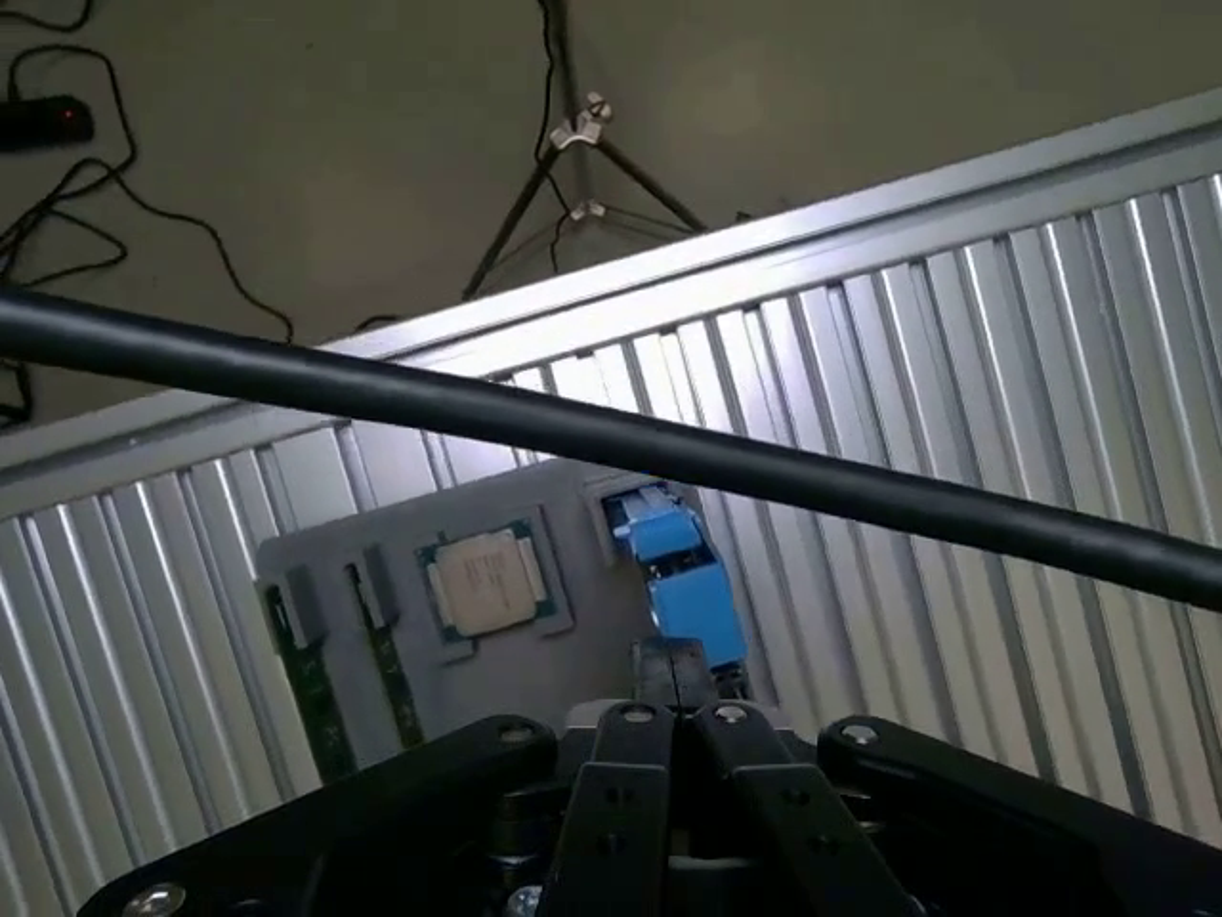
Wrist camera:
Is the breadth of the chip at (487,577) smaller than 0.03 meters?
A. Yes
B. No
B.
